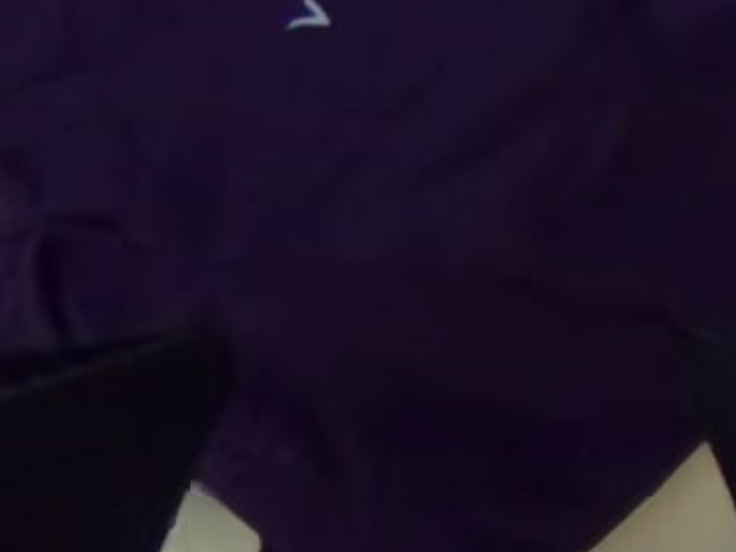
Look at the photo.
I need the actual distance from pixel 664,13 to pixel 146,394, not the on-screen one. That's roughly 14.6 cm.
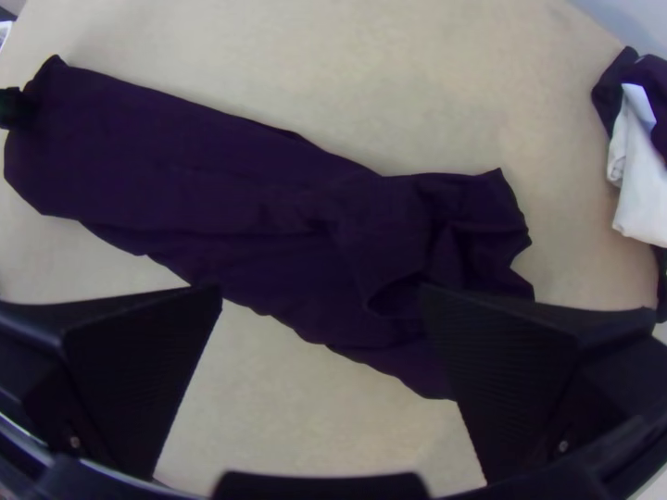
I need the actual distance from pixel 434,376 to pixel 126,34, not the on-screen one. That's roughly 45.8 cm.
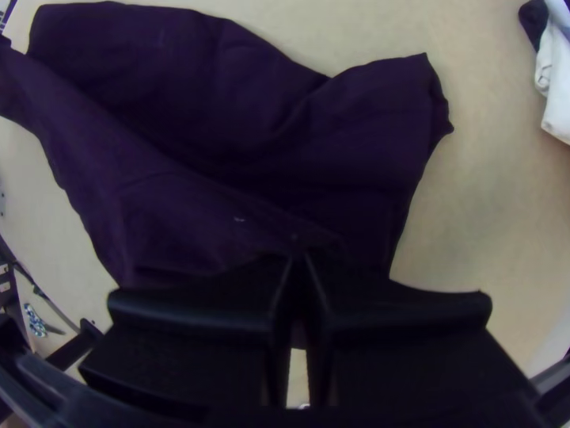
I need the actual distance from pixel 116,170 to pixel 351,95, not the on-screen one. That's roughly 19.2 cm.
